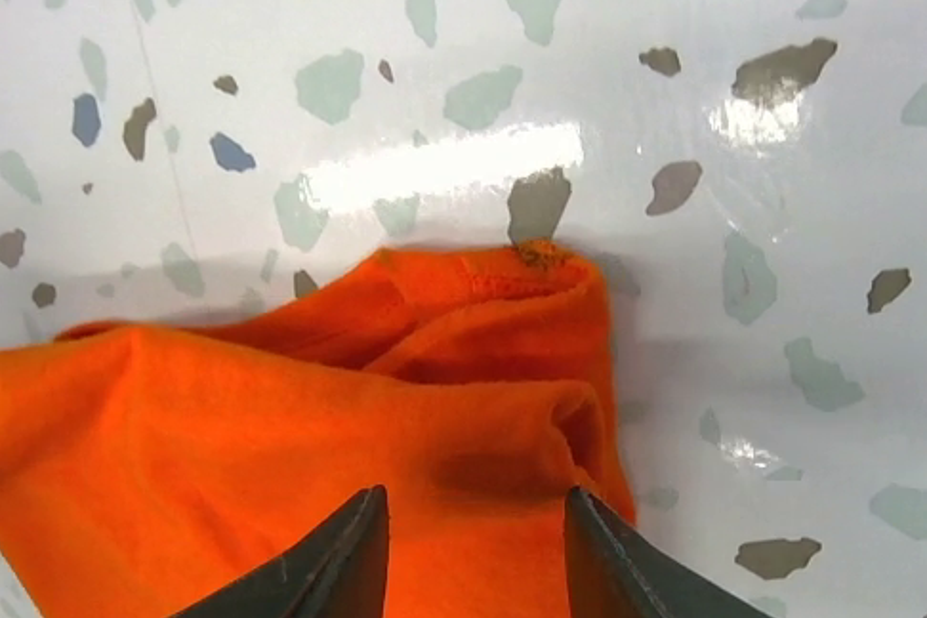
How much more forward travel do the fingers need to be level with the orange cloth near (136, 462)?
4.5 centimeters.
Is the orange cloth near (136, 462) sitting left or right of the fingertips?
Left.
